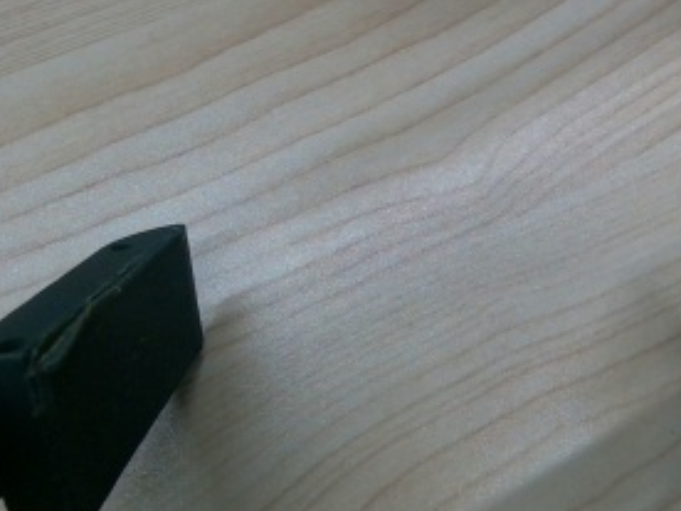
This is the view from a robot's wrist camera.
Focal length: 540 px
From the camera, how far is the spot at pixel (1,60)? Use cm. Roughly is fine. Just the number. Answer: 17
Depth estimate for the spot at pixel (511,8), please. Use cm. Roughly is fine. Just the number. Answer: 17
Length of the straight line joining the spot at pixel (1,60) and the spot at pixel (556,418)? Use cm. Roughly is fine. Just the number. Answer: 19
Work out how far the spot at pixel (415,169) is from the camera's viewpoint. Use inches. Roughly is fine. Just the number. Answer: 6
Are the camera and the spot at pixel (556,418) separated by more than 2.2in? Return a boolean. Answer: True
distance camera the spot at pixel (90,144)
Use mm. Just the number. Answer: 158
